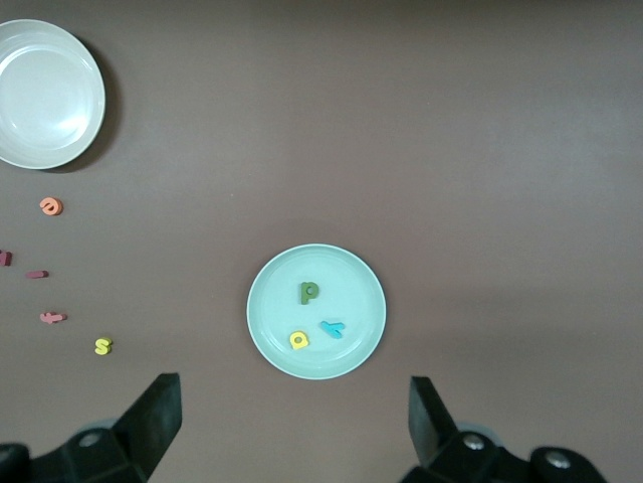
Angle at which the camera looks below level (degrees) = 85
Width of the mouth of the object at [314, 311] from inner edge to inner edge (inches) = 7.4
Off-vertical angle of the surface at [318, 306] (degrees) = 89
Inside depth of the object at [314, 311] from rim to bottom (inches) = 0.7
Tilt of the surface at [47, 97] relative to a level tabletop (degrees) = 1
